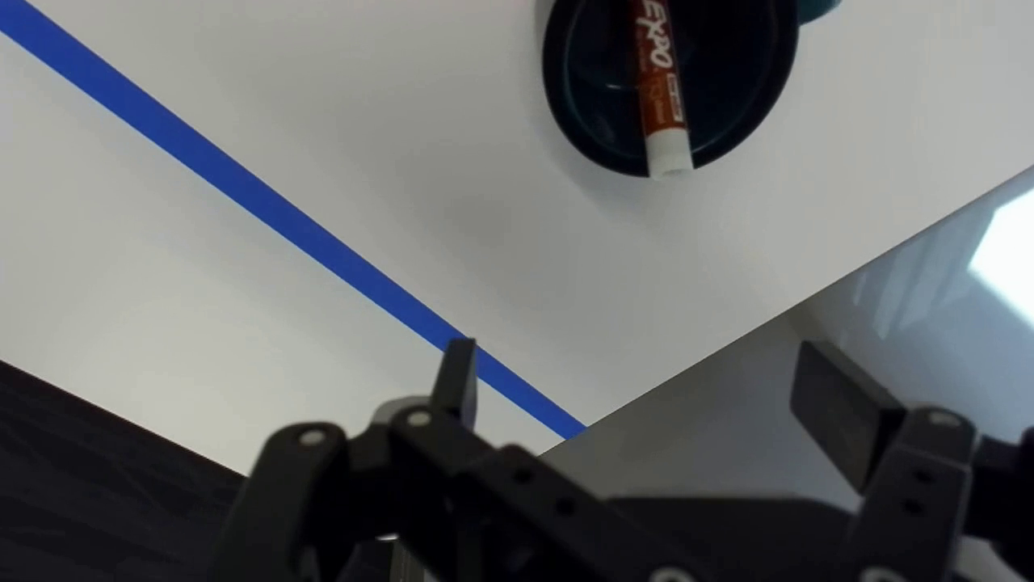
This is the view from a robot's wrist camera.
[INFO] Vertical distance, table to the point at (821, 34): 0 millimetres
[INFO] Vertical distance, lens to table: 327 millimetres
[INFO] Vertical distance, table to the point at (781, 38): 89 millimetres
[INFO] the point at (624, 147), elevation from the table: 87 millimetres
